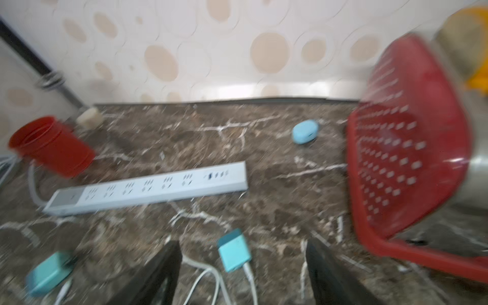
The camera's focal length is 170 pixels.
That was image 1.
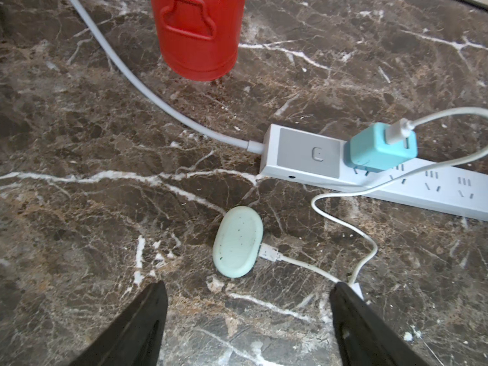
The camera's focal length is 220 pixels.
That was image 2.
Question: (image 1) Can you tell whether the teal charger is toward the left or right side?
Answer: left

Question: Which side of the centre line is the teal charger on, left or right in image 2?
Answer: right

